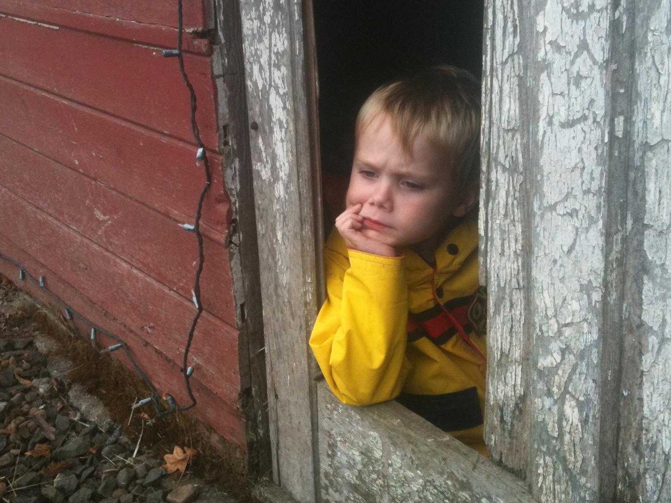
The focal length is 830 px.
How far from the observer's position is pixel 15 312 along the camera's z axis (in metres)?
3.92

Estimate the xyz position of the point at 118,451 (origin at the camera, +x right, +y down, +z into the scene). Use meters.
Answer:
(-0.78, 0.72, 2.96)

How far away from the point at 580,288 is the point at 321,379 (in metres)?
0.98

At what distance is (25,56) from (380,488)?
2089 mm

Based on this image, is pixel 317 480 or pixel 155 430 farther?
pixel 155 430

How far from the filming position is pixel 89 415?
10.5ft

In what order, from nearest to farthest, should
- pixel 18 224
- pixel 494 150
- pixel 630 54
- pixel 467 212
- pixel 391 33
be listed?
pixel 630 54 < pixel 494 150 < pixel 467 212 < pixel 391 33 < pixel 18 224

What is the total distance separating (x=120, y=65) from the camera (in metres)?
2.54

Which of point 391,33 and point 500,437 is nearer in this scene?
point 500,437

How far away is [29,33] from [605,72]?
2.38 meters

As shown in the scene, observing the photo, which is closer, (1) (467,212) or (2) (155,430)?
(1) (467,212)

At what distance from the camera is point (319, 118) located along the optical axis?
7.86 ft

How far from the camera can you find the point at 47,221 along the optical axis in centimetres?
341

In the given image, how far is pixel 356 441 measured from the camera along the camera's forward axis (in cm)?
219

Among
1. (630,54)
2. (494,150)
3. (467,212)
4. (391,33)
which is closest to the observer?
(630,54)

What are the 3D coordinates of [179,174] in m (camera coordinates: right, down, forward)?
(-0.46, -0.23, 2.43)

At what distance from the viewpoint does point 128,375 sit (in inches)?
126

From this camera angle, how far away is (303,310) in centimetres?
216

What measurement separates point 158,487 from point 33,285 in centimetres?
151

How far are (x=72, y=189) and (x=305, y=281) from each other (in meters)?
1.39

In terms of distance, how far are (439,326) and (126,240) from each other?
4.13ft

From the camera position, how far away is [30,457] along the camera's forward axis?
296 centimetres

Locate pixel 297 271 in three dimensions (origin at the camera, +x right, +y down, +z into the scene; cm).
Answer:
(-10, 5, 214)
